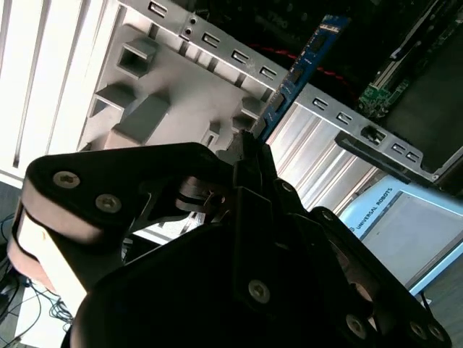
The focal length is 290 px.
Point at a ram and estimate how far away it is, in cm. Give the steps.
Location: (300, 69)
Edge pixels: (256, 135), (338, 16)
Size in pixels = √((338 - 256)² + (135 - 16)²) = 145 px
Physical size ≈ 7.2 cm
Depth = focal length × physical size / size in pixels = 290 × 7.2 / 145 = 14.4 cm
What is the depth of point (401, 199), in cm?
41.2
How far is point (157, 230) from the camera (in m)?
0.491
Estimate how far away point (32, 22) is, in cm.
33.2
